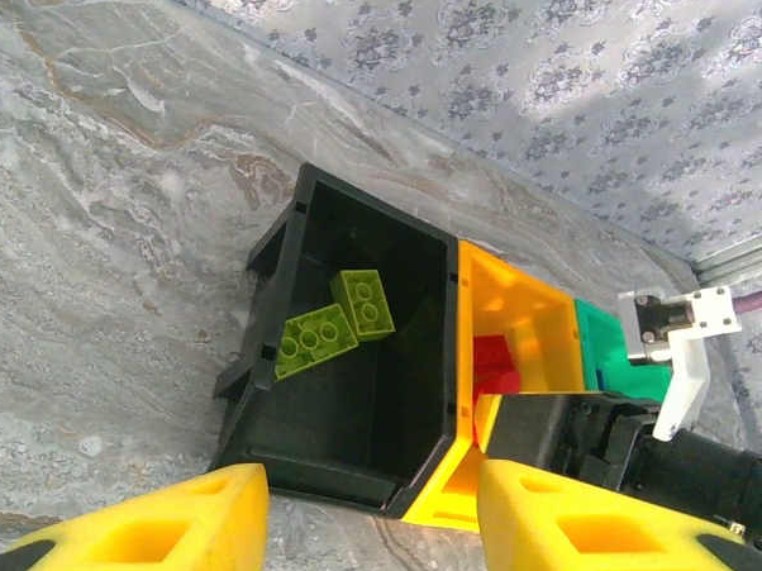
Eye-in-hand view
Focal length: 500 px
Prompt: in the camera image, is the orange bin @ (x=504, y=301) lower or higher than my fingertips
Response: higher

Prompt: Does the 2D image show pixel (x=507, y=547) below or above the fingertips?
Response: below

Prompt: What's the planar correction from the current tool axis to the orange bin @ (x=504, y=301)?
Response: right: 10.6 centimetres, then down: 9.6 centimetres

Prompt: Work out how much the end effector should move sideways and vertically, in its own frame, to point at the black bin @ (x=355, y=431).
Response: left: 0.9 centimetres, then down: 14.9 centimetres

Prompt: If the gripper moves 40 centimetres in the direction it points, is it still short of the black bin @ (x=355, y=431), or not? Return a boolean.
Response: false

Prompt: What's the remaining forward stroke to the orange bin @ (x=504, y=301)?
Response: 28.5 centimetres

